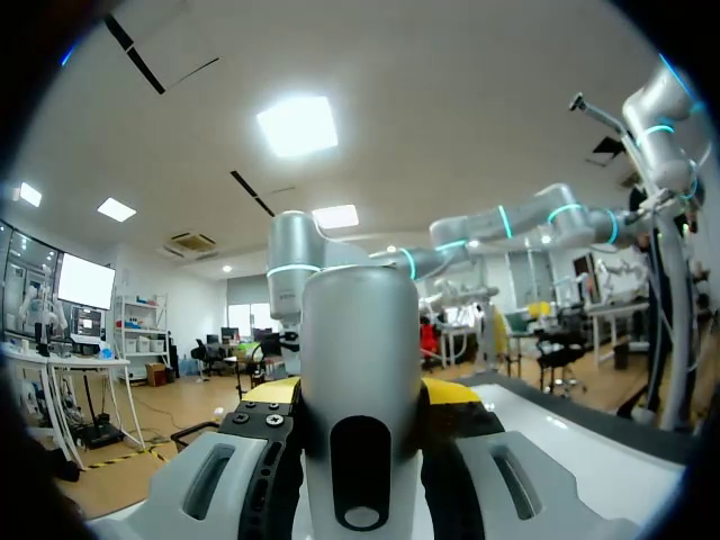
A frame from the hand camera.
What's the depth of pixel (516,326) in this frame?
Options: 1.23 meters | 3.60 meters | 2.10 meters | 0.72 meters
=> 2.10 meters
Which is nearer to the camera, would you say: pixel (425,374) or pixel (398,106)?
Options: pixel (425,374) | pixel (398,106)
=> pixel (398,106)
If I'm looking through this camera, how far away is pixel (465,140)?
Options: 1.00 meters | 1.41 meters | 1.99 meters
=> 1.99 meters
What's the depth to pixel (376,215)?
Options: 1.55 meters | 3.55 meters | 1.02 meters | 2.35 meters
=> 3.55 meters
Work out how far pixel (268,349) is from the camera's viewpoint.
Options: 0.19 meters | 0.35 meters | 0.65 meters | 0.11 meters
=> 0.35 meters
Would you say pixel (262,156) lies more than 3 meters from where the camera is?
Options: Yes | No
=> No
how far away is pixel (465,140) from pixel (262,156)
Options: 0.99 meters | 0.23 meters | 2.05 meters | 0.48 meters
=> 2.05 meters
